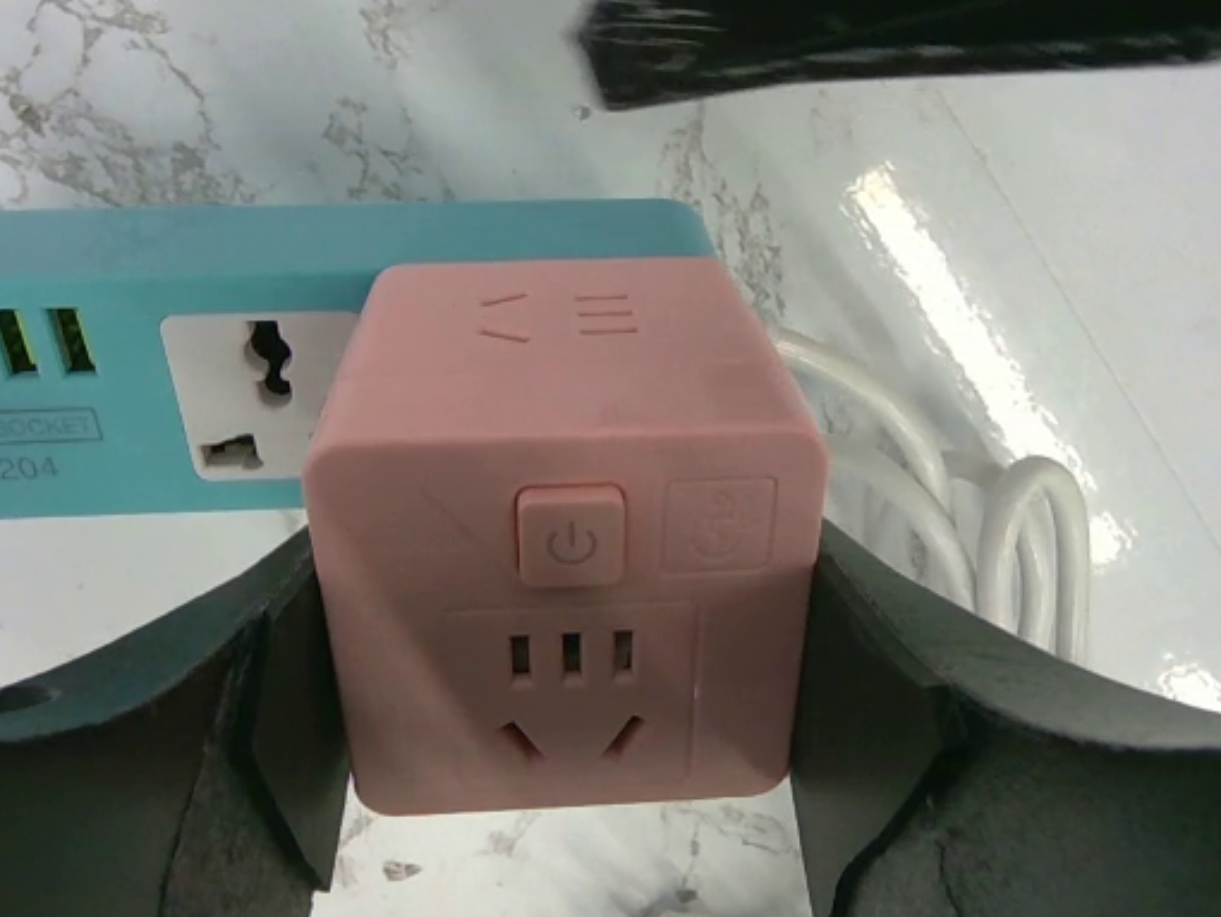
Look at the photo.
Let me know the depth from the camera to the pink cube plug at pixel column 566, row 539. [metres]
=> 0.105 m.
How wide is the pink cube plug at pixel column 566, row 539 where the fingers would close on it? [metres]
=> 0.057 m.
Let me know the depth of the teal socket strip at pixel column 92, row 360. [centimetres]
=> 15.4 cm.
